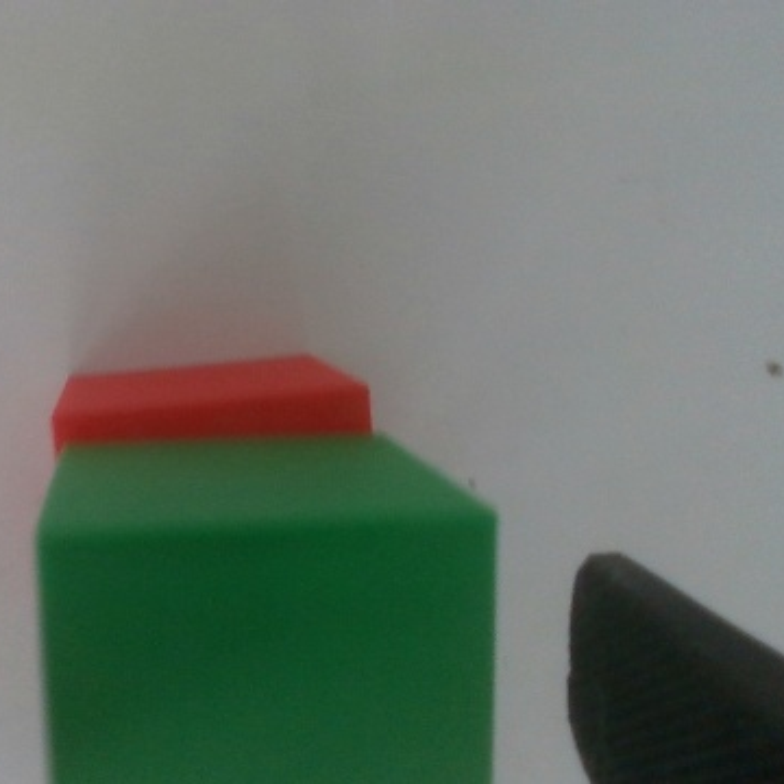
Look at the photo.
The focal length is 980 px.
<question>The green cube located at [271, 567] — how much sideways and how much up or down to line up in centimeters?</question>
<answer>0.1 centimeters to the left and 0.4 centimeters up</answer>
